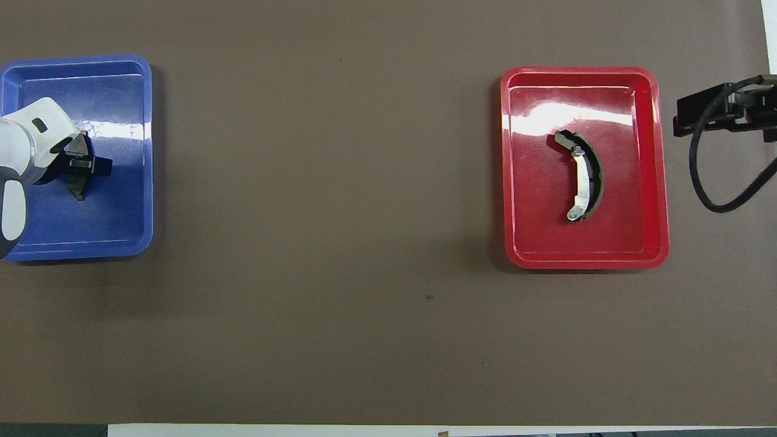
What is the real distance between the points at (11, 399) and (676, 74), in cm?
122.8
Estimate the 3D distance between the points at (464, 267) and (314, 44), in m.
0.456
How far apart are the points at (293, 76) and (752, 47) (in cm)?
79.7
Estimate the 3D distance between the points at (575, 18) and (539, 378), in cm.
61.0
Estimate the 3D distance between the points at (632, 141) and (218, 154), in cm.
69.8
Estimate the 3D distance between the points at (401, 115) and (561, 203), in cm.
30.3
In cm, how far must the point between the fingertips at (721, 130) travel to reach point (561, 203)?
34.2
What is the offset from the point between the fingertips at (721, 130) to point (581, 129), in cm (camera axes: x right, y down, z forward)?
2.2, -2.7, 34.1
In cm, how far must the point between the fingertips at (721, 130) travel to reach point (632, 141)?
35.2
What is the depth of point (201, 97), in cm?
87.7
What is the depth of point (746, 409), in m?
0.813
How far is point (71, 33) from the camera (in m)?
0.887
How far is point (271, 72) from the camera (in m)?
0.880
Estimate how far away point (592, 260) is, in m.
0.818
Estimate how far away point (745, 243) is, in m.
0.844
